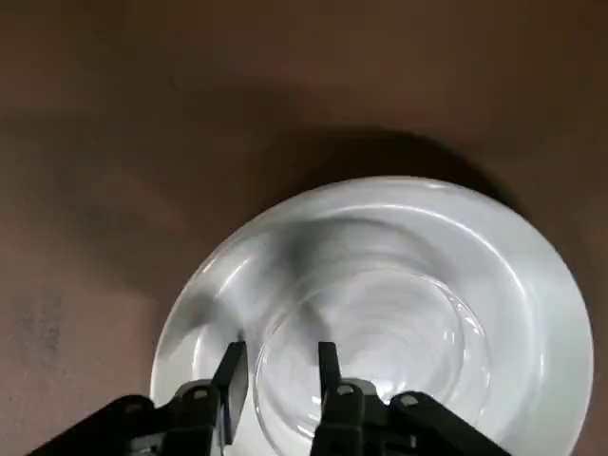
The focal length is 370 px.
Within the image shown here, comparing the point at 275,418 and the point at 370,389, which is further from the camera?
the point at 275,418

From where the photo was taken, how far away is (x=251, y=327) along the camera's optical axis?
0.157m

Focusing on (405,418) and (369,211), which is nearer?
(405,418)

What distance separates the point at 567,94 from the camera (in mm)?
154

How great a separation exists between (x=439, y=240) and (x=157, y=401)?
131mm

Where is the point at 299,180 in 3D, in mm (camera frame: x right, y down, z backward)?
(-2, -20, -151)

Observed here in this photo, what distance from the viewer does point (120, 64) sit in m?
0.136

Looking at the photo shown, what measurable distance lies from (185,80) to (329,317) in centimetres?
11.3

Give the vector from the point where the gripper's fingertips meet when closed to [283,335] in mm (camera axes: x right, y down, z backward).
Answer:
(-1, -8, -4)

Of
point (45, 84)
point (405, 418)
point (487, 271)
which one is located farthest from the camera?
point (487, 271)

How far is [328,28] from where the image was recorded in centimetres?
14.0

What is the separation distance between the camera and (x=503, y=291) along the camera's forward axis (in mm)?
162

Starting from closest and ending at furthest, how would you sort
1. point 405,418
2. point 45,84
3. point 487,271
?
point 405,418 → point 45,84 → point 487,271

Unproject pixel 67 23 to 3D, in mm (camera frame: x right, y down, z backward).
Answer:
(-86, -75, -132)

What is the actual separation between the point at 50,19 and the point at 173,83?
4.6 cm

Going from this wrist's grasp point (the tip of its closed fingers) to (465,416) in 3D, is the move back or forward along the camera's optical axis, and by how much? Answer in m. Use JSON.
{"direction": "forward", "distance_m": 0.021}

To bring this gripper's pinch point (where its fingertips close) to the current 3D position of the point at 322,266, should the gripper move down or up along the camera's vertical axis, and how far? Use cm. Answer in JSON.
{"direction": "up", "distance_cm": 3.9}

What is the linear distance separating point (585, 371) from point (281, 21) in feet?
0.635

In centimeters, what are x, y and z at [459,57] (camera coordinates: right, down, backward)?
(6.2, -6.9, -14.7)

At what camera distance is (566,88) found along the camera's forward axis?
0.154m

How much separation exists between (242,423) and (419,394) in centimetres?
9.6

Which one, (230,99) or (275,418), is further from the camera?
(275,418)

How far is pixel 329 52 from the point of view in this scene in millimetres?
142

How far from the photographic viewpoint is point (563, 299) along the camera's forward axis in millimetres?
155

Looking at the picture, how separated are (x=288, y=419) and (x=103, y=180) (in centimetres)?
13.1

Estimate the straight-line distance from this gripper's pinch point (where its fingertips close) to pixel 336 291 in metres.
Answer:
0.036

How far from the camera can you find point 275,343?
160 millimetres
